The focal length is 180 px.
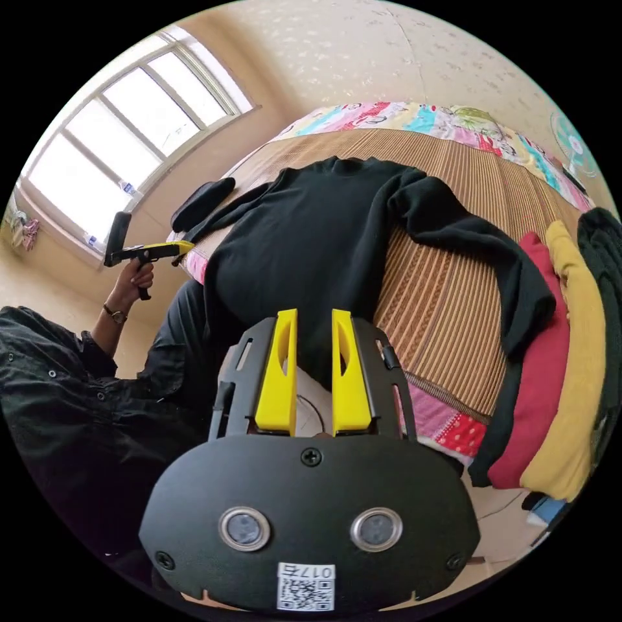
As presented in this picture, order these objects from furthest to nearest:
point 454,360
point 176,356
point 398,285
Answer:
point 176,356 > point 398,285 > point 454,360

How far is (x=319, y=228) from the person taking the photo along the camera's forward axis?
345 mm

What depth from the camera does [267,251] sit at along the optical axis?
377 mm

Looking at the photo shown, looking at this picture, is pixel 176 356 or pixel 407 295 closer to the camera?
pixel 407 295

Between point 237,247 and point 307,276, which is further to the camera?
point 237,247

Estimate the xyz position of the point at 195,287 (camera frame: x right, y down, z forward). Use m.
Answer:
(-0.364, -0.094, 0.501)

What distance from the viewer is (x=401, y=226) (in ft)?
0.966

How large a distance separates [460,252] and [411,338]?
182 mm

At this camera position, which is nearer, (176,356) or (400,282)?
(400,282)

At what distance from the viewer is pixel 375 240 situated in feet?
0.920

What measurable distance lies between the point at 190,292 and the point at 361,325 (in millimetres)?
568

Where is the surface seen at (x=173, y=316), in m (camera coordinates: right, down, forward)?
(-0.404, -0.004, 0.447)

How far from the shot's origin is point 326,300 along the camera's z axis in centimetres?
29.0

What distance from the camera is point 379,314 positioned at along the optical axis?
0.845 ft

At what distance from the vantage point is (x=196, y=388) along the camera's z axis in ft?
1.264

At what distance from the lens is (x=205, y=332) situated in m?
0.460

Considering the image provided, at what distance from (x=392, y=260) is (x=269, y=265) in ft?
0.782

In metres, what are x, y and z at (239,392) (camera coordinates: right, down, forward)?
(-0.030, 0.031, 0.068)

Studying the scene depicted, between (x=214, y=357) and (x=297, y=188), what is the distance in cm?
52.7

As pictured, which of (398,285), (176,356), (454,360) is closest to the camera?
(454,360)

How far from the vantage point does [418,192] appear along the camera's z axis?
0.241 metres

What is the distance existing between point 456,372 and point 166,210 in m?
1.698

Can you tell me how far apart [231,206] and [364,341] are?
0.665m
